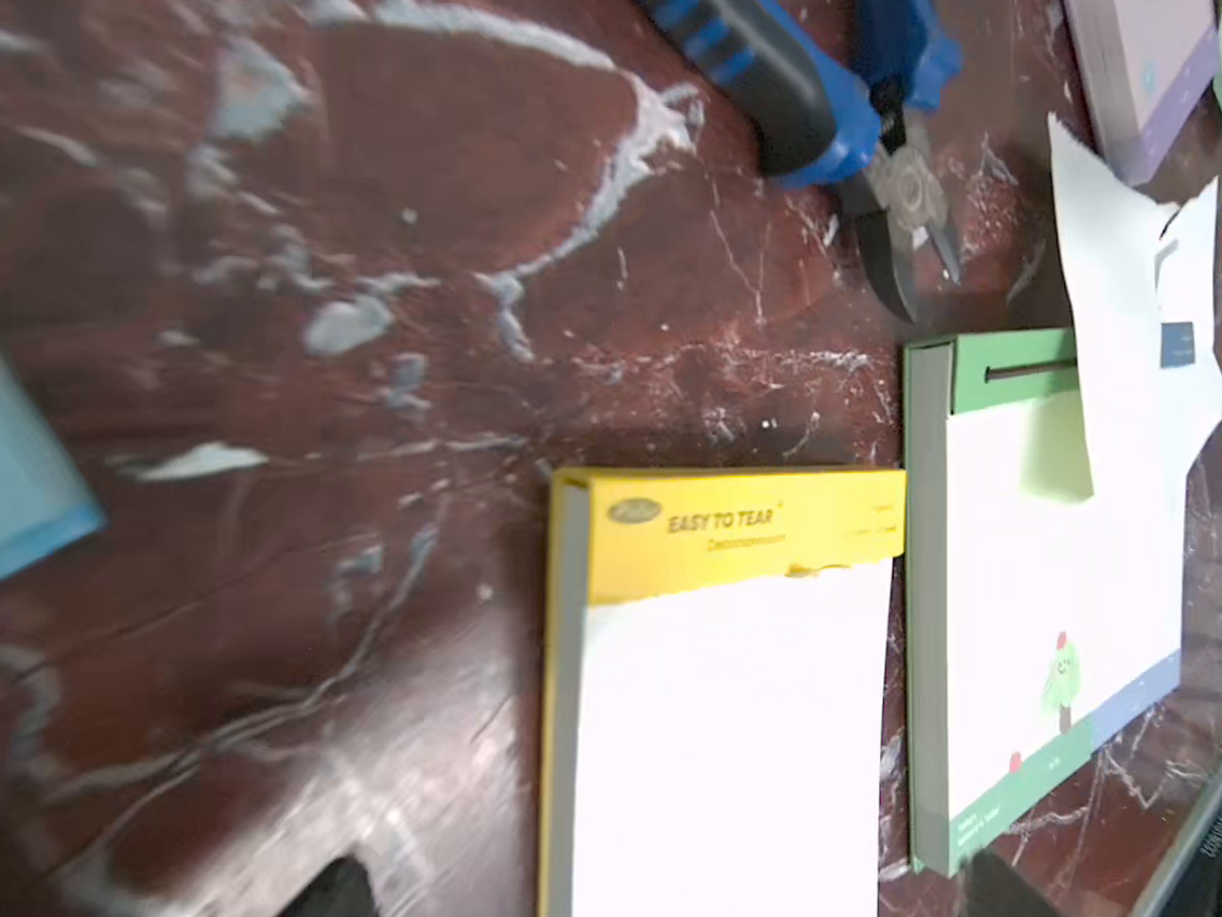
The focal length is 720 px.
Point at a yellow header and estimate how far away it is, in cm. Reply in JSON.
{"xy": [690, 528], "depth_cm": 13.7}
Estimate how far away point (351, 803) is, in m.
0.12
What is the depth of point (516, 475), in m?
0.13
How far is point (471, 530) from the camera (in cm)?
12.7
